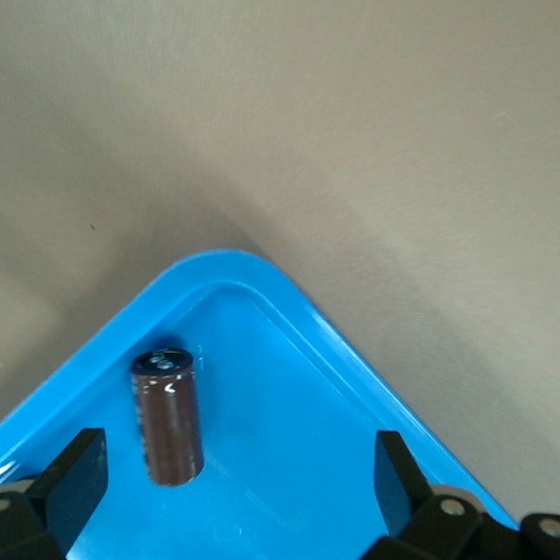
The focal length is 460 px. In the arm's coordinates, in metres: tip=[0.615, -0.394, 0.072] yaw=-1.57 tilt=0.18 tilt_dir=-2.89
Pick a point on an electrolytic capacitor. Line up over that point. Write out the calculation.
Electrolytic capacitor: pixel (170, 415)
Going straight down, the gripper lands at: (242, 366)
Offset right in the picture ≈ -0.032 m
Offset up in the picture ≈ -0.007 m
Picture right, in the arm's axes = (cos(yaw), sin(yaw)) = (cos(-1.57), sin(-1.57)) = (0.001, -1.000)
Picture up, in the arm's axes = (-sin(yaw), cos(yaw)) = (1.000, 0.001)
Move = offset right * picture right + offset up * picture up = -0.032 * (0.001, -1.000) + (-0.007) * (1.000, 0.001) = (-0.007, 0.032) m
New position = tip + move = (0.615, -0.394) + (-0.007, 0.032) = (0.608, -0.362) m
Length of the move = sqrt((-0.007)^2 + 0.032^2) = 0.033 m
Lined up to begin with (within 0.02 m)? 0.033 >= 0.02, so no
